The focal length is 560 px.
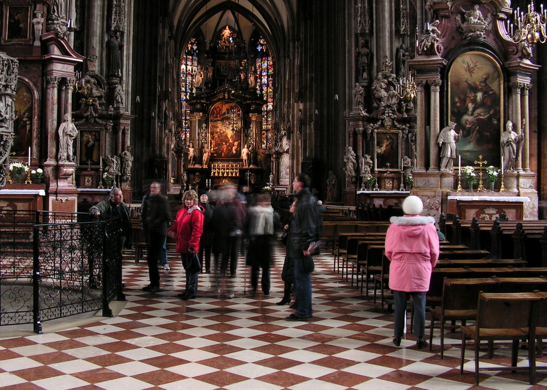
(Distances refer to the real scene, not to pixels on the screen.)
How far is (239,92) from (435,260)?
55.1 metres

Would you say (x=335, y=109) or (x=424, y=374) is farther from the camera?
(x=335, y=109)

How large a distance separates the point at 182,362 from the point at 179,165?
48.8 meters

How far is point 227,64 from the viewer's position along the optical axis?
5797cm

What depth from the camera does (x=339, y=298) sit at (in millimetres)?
8906

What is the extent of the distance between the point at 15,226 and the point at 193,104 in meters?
53.7

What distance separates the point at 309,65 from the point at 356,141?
43.1 feet

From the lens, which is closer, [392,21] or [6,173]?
[6,173]

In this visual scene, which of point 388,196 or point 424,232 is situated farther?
point 388,196

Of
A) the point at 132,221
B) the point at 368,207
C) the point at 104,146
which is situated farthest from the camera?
the point at 104,146

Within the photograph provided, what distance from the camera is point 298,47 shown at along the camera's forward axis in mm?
41719

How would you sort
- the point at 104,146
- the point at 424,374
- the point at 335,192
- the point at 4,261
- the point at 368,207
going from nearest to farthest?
the point at 424,374
the point at 4,261
the point at 368,207
the point at 104,146
the point at 335,192

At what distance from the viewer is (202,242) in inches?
390

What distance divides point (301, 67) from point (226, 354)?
35.8 meters

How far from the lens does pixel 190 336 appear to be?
252 inches

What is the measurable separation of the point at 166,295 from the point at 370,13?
20.4 metres

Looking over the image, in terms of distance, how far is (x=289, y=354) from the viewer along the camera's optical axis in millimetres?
5750

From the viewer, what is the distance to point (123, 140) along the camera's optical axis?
78.0 ft

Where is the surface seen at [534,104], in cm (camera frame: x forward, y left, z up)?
(2095, -968, 337)

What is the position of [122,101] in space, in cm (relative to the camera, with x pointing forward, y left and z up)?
(2372, 633, 393)

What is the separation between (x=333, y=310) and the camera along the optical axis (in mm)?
7949

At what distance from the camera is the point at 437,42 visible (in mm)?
15828

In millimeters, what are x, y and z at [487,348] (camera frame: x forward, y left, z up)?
(6000, -2276, -1628)
